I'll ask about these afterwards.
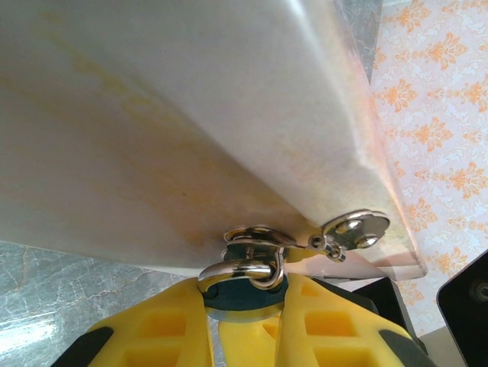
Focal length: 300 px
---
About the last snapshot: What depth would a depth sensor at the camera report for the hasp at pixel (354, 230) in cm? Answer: 7.4 centimetres.
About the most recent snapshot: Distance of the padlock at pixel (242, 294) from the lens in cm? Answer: 8.1 centimetres.
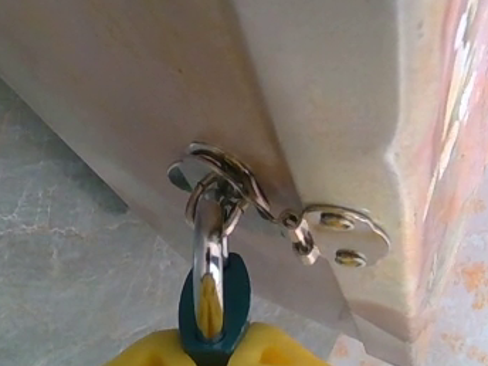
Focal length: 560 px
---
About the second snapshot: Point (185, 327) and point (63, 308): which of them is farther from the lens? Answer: Point (63, 308).
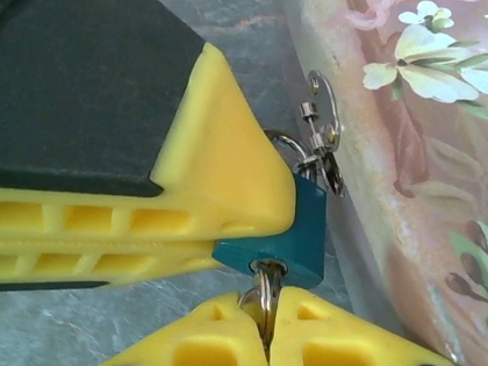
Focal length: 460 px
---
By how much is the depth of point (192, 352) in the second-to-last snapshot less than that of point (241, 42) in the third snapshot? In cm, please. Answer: 19.9 centimetres.
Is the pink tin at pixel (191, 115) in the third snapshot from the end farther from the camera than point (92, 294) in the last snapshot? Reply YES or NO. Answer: NO.
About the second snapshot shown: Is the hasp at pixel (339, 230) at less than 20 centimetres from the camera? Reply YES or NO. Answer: YES.
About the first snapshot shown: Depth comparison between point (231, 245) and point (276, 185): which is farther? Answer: Point (231, 245).
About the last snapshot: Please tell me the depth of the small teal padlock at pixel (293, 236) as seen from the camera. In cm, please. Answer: 9.9 centimetres.
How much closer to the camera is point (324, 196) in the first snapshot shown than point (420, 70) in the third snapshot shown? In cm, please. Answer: 3.8 centimetres.
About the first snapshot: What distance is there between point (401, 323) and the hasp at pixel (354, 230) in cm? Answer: 11.2 centimetres.
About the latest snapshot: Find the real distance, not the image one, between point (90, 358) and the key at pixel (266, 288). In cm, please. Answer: 13.5 centimetres.
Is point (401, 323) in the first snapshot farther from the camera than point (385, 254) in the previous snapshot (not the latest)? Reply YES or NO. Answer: YES.
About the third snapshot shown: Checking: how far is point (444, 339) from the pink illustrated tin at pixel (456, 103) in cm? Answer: 5.0 centimetres.
